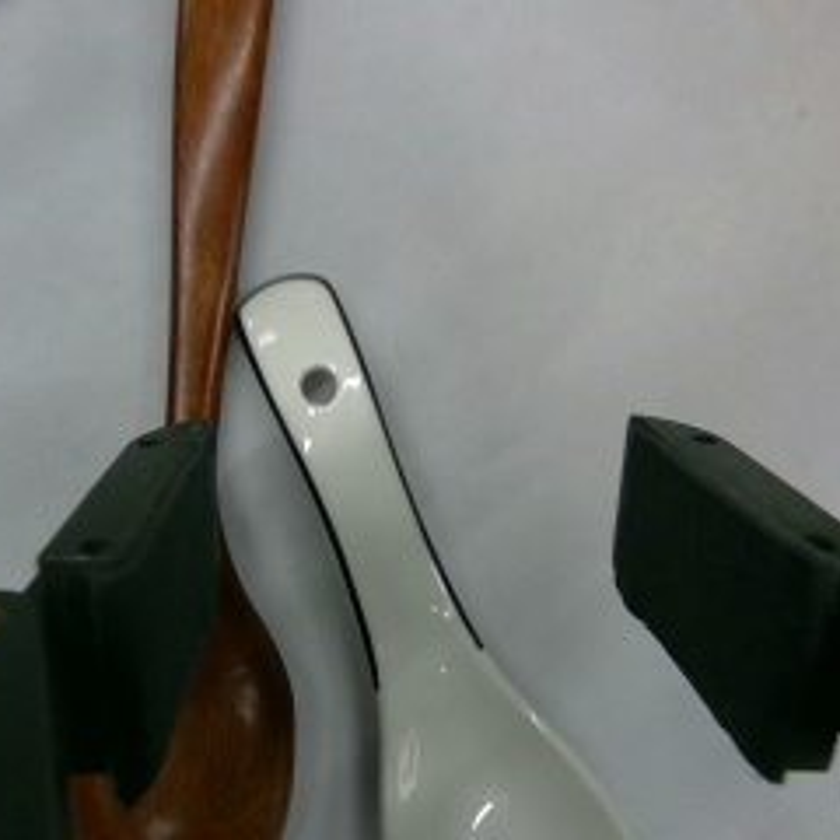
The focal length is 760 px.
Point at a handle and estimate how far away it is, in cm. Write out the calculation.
Pixel: (218, 113)
Edges: (171, 207), (244, 213)
Apparent size = sqrt((244 - 171)^2 + (213 - 207)^2) = 73 px
Physical size ≈ 1.2 cm
Distance = focal length * physical size / apparent size = 760 * 1.2 / 73 = 12.5 cm
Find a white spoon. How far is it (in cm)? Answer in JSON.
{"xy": [484, 775], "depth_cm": 13.4}
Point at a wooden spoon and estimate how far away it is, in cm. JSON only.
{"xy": [218, 792], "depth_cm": 10.7}
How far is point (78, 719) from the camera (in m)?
0.066
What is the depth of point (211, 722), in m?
0.110
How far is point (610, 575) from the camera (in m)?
0.139
